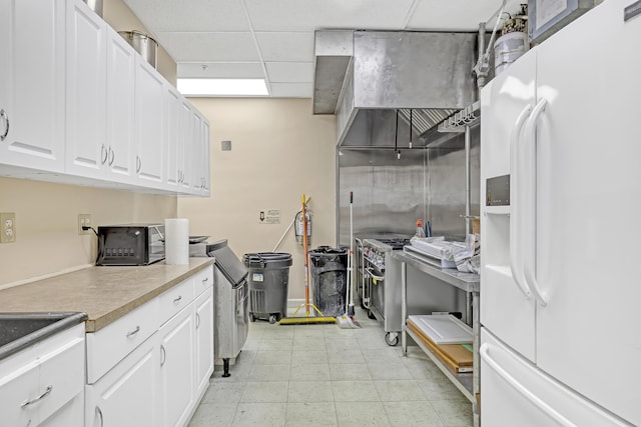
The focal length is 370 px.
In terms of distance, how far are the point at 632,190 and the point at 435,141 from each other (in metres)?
3.76

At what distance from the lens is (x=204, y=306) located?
99.8 inches

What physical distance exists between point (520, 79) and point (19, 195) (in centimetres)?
221

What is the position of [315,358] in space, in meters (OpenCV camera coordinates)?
(-0.04, 1.26, 3.18)

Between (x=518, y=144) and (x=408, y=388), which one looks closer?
(x=518, y=144)

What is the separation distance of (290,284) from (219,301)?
2127 mm

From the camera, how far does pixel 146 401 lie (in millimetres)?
1562

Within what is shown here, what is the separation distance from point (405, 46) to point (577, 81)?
2341mm

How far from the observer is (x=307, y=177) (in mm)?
5008

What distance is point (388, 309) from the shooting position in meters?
3.43

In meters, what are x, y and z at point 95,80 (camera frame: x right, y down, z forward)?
(-1.09, -0.65, 1.78)

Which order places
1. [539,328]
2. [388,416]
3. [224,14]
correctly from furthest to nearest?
[224,14] → [388,416] → [539,328]

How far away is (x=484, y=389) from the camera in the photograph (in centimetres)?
159

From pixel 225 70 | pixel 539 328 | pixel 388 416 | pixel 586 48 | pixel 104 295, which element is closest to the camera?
pixel 586 48

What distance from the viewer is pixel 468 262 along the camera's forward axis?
238 cm

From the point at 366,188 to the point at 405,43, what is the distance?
2161 mm

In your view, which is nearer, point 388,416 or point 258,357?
point 388,416

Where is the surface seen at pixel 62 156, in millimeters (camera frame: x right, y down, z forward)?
(-1077, -238, 1534)

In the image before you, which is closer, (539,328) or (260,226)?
(539,328)

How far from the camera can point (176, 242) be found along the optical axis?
8.25ft

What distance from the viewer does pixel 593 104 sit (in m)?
0.96

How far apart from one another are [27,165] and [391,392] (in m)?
2.46

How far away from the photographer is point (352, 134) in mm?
4621
